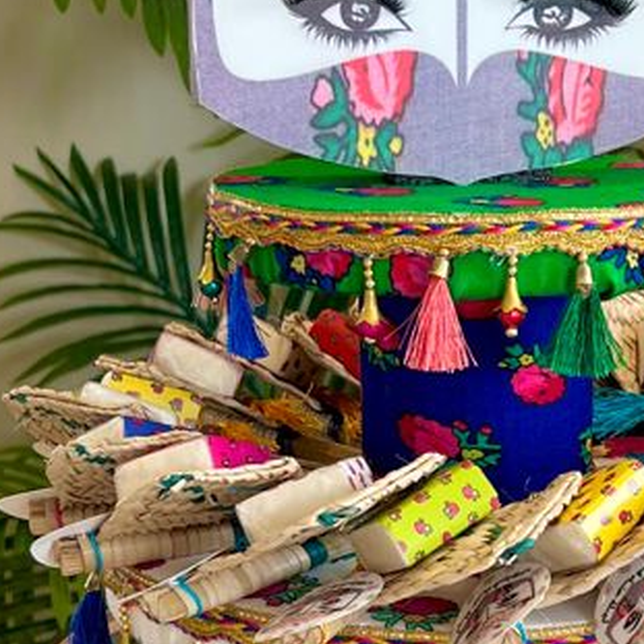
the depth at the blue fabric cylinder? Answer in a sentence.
Along the camera's viewing axis, the blue fabric cylinder is 120.4 centimeters out.
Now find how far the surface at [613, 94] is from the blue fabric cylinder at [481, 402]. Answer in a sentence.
Going straight from the blue fabric cylinder at [481, 402] to the surface at [613, 94] covers 15.2 centimeters.
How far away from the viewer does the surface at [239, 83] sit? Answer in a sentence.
Relative to the camera, the surface at [239, 83] sits at a depth of 115.2 centimeters.
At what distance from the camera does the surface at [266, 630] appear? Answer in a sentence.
The z-distance from the camera to the surface at [266, 630] is 112.4 centimeters.
